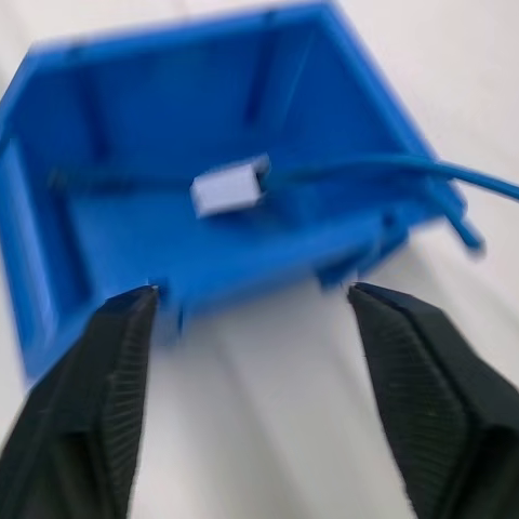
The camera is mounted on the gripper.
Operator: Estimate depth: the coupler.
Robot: It's about 211 mm away.
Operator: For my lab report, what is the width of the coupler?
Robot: About 23 mm across.
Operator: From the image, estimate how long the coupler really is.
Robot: It's 35 mm long.
